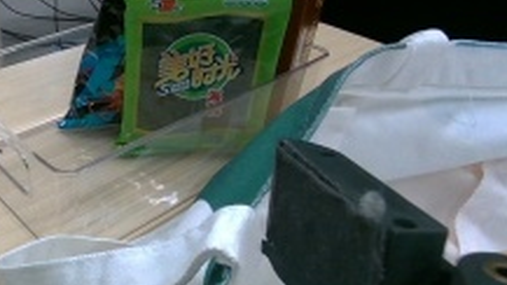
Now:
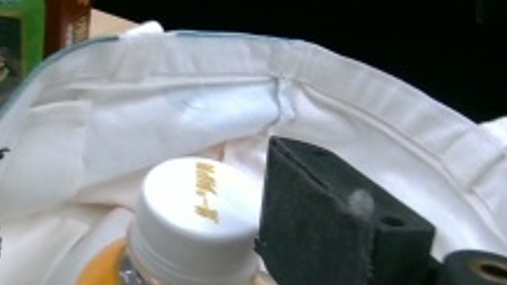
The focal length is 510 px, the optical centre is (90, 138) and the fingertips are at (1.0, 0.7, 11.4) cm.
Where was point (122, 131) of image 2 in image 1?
[380, 141]
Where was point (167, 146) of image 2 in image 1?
[424, 159]
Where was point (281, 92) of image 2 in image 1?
out of view
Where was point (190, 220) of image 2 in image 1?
out of view
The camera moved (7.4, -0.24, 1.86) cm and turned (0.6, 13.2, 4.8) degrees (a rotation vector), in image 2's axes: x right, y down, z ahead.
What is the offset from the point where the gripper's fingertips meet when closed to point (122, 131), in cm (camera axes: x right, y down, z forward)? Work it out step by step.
Same point in image 1: (380, 141)
Lens distortion: small
Corrected for the turn = (380, 141) rotated by (-0.6, -13.2, -4.8) degrees = (240, 128)
Disparity in x = 240 - 122 = 118 px
Pixels from centre = 240 - 90 = 150 px
Depth = (focal length * move right - pixels from centre * move ahead) / disparity = (510 * 7.4 - 150 * 1.86) / 118 = (3774 - 279) / 118 = 3495 / 118 = 29.6 cm
Right of the camera = (x - centre x) * depth / focal length = (122 - 90) * 29.6 / 510 = 1.9 cm
Down from the camera = (y - centre y) * depth / focal length = (131 - 138) * 29.6 / 510 = -0.4 cm
Offset = (right, down, depth) - fingertips = (1.9, -0.4, 29.6) - (1.0, 0.7, 11.4) = (0.9, -1.1, 18.2) cm
Is that point where the fingertips would close? no
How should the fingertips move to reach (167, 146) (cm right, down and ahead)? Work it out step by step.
Same point in image 1: (424, 159)
Lens distortion: small
Corrected for the turn = (424, 159) rotated by (-0.6, -13.2, -4.8) degrees = (277, 141)
Disparity in x = 277 - 167 = 110 px
Pixels from centre = 277 - 90 = 187 px
Depth = (focal length * move right - pixels from centre * move ahead) / disparity = (510 * 7.4 - 187 * 1.86) / 110 = (3774 - 347.82) / 110 = 3426.18 / 110 = 31.1 cm
Right of the camera = (x - centre x) * depth / focal length = (167 - 90) * 31.1 / 510 = 4.7 cm
Down from the camera = (y - centre y) * depth / focal length = (146 - 138) * 31.1 / 510 = 0.5 cm
Offset = (right, down, depth) - fingertips = (4.7, 0.5, 31.1) - (1.0, 0.7, 11.4) = (3.7, -0.2, 19.7) cm
Is that point where the fingertips would close? no
